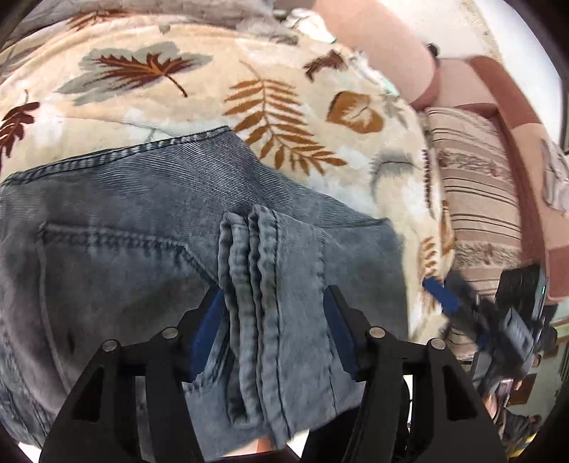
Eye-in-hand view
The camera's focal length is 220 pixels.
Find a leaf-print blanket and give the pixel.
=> x=199, y=89
